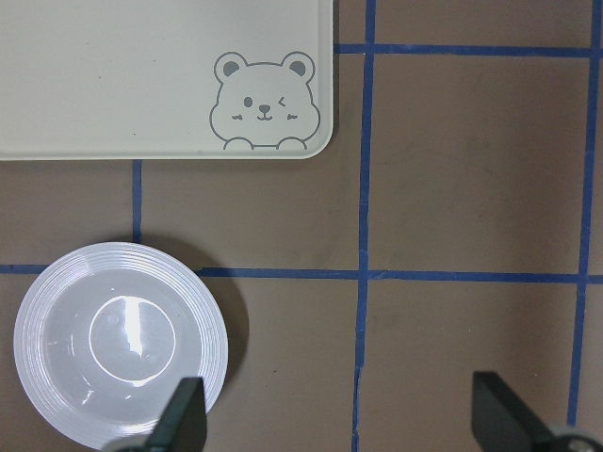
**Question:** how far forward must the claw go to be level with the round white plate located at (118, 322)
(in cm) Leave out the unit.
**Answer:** 30.5

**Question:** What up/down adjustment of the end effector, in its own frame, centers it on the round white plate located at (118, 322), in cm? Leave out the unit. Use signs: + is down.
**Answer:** 8.1

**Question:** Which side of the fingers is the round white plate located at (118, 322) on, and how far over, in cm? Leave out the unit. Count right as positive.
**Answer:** -21.3

